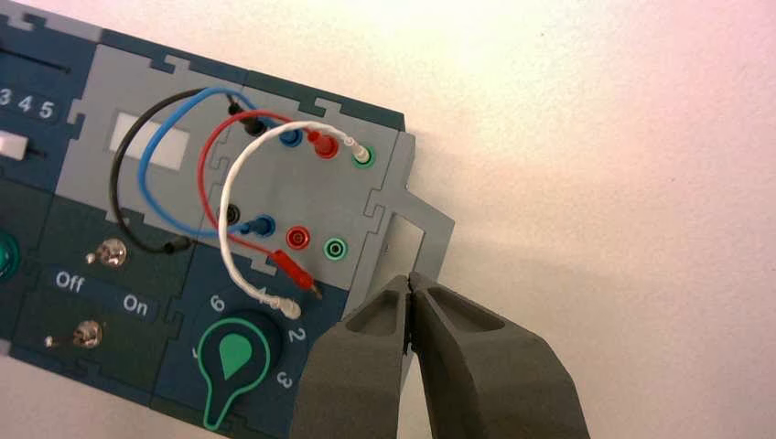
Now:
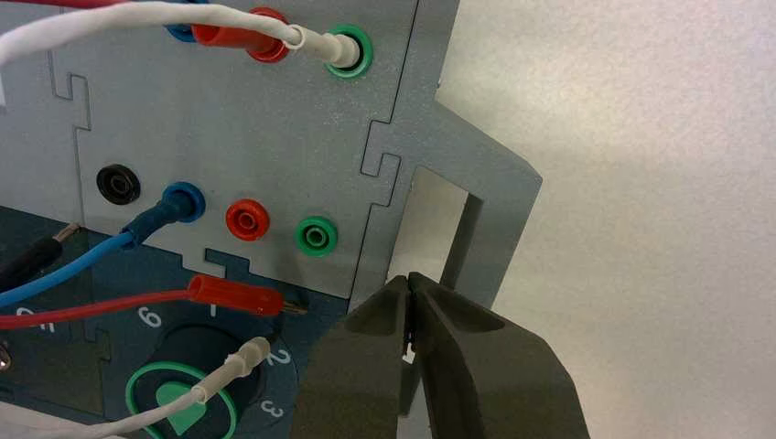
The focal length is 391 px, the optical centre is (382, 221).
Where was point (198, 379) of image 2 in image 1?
[251, 330]
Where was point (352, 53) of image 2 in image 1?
[366, 155]
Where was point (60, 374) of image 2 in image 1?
[134, 352]
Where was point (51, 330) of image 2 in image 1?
[143, 314]
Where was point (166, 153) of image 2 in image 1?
[260, 199]
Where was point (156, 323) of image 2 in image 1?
[221, 307]
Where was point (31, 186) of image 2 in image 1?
[173, 213]
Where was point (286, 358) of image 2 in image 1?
[302, 336]
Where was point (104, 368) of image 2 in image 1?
[170, 345]
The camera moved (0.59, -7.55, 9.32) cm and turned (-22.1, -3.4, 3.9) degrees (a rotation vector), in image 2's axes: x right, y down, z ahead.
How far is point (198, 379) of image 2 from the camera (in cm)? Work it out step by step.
Match in image 1: (251, 330)
Lens distortion: small
Without the rotation = (251, 330) rotated by (22.1, 3.4, -3.9) degrees = (283, 183)
Disparity in y = 183 − 379 = -196 px
Pixels from centre = 183 − 221 = -38 px
Depth = (focal length × move down − pixels from centre × move ahead) ÷ disparity = (391 × (-7.55) − (-38) × 9.32) ÷ (-196) = (-2952.05 − (-354.16)) ÷ (-196) = -2597.89 ÷ (-196) = 13.3 cm
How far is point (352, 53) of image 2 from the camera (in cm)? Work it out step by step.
Match in image 1: (366, 155)
Lens distortion: small
Without the rotation = (366, 155) rotated by (22.1, 3.4, -3.9) degrees = (378, -19)
Disparity in y = -19 − 53 = -72 px
Pixels from centre = -19 − 221 = -240 px
Depth = (focal length × move down − pixels from centre × move ahead) ÷ disparity = (391 × (-7.55) − (-240) × 9.32) ÷ (-72) = (-2952.05 − (-2236.8)) ÷ (-72) = -715.25 ÷ (-72) = 9.9 cm
